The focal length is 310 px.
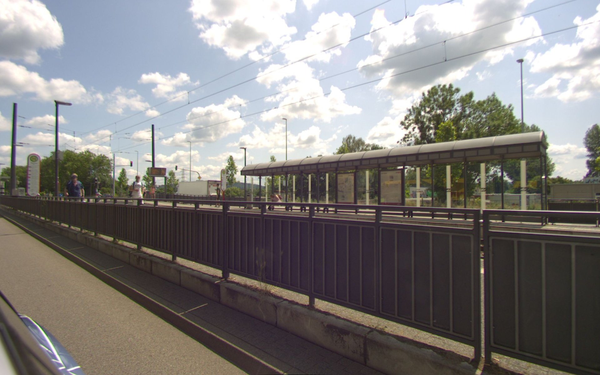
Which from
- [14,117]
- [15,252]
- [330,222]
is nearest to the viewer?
[15,252]

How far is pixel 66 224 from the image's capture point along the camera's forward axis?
992 centimetres

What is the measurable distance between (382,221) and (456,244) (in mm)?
4217

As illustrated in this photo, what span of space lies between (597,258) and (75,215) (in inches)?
515

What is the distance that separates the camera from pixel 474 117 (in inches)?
1817

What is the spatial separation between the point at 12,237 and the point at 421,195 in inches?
642

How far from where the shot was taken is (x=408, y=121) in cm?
4748

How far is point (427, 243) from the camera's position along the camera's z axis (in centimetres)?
910

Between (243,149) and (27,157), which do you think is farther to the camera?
(243,149)

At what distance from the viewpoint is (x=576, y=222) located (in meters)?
11.1

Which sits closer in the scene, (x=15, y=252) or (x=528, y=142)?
(x=15, y=252)

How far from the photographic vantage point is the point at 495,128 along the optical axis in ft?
121

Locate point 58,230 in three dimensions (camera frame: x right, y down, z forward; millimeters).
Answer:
(-7523, 1344, 9891)

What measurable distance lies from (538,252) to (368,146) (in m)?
64.0

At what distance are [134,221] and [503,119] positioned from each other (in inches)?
1703

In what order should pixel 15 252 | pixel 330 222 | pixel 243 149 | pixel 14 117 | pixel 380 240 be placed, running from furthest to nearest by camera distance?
pixel 14 117 → pixel 243 149 → pixel 330 222 → pixel 380 240 → pixel 15 252

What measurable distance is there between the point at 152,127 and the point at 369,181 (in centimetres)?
2771

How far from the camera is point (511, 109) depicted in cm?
4158

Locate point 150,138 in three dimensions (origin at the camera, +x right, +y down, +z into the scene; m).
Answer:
(-16.30, -5.22, 35.11)

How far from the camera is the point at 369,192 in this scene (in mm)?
16825

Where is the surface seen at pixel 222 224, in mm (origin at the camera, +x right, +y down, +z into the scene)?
(-3730, 1888, 15993)

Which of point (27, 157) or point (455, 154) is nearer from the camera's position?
point (455, 154)

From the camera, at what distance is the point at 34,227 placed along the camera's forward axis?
12.3 meters
